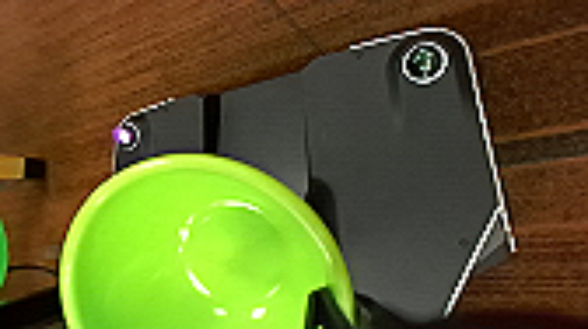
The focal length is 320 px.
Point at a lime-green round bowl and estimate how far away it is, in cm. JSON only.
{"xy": [215, 260], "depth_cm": 16.6}
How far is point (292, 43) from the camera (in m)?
0.671
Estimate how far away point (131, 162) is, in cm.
63.3
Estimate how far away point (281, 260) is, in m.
0.164
